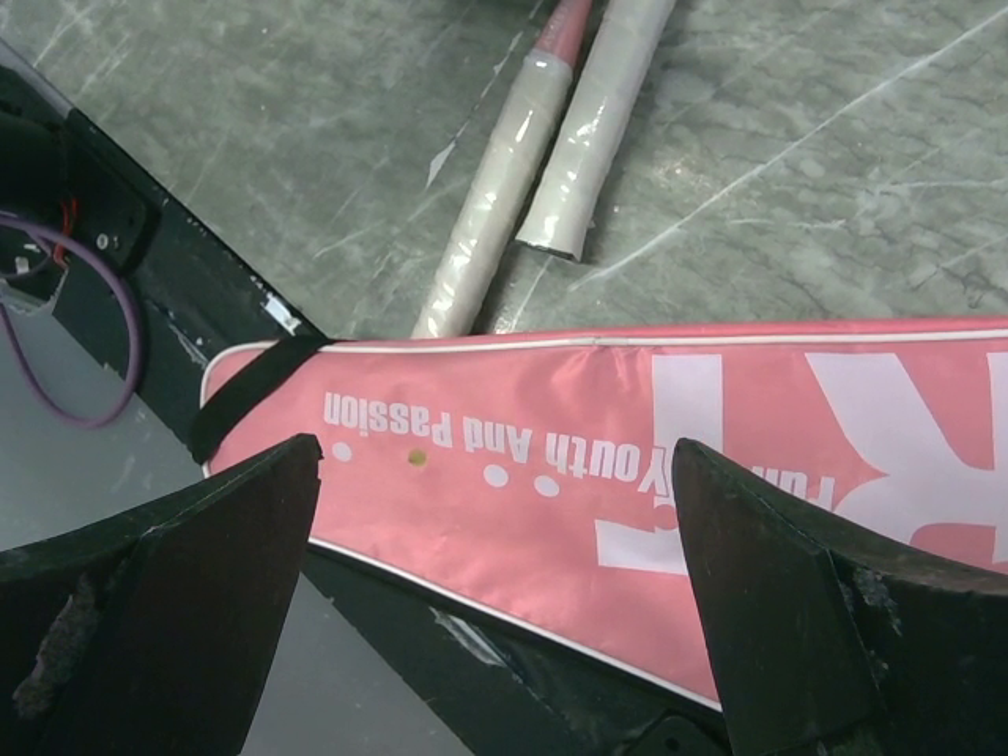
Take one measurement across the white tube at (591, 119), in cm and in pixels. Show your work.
Physical size ≈ 2.6 cm
Opposite edges: (570, 111), (624, 131)
Size in pixels = sqrt((624 - 570)^2 + (131 - 111)^2) = 58 px
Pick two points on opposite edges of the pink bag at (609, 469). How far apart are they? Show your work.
Physical size ≈ 15.0 cm
Opposite edges: (606, 333), (614, 663)
Size in pixels = sqrt((614 - 606)^2 + (663 - 333)^2) = 330 px
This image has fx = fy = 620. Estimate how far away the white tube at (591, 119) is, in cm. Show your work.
Depth = focal length * physical size / size in pixels = 620 * 2.6 / 58 = 27.8 cm
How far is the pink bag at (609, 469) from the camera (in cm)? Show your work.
Depth = focal length * physical size / size in pixels = 620 * 15.0 / 330 = 28.2 cm
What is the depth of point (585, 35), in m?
0.287
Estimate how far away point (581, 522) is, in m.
0.275
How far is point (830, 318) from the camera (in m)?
0.255
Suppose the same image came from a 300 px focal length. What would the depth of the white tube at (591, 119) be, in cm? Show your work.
Depth = focal length * physical size / size in pixels = 300 * 2.6 / 58 = 13.4 cm
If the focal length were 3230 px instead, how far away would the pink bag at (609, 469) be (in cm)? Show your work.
Depth = focal length * physical size / size in pixels = 3230 * 15.0 / 330 = 146.8 cm
